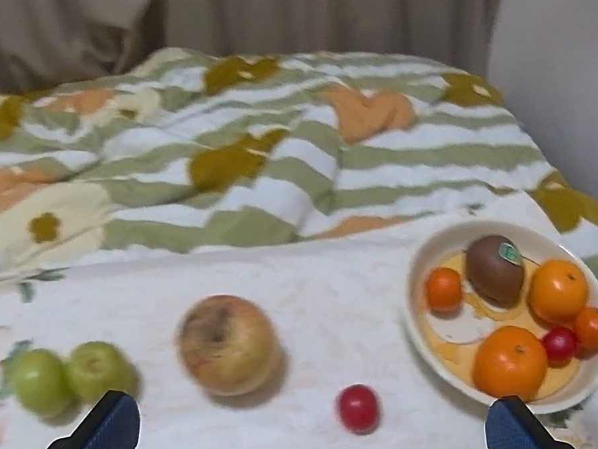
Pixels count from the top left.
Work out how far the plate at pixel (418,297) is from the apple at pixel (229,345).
~16.6cm
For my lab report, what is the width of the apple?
I'd put it at 6.8cm.
